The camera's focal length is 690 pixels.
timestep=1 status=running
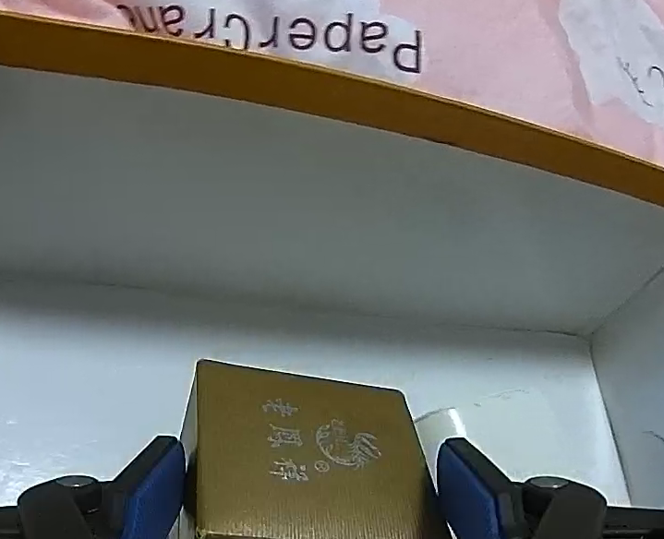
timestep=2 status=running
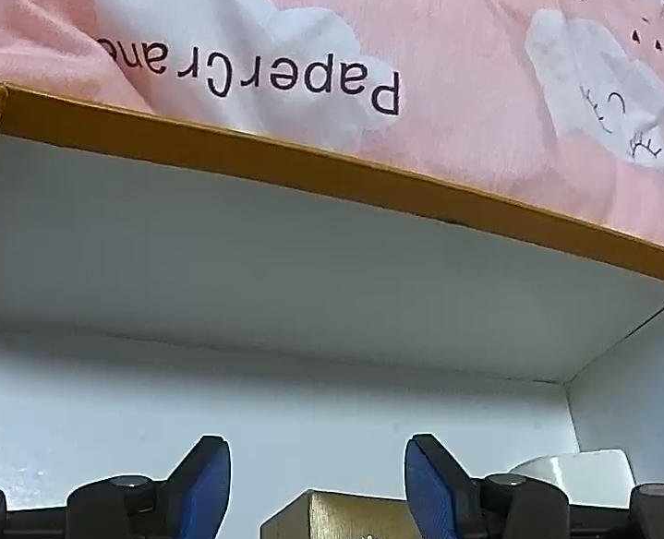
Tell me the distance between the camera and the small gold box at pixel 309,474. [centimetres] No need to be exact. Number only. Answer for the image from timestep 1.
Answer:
14
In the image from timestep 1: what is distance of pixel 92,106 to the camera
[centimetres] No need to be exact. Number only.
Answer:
18
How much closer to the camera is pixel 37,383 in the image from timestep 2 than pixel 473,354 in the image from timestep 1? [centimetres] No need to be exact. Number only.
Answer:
7
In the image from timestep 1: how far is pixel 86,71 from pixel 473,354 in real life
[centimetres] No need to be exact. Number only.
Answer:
20
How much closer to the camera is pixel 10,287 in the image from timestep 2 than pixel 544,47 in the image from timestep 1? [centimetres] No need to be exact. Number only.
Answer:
14
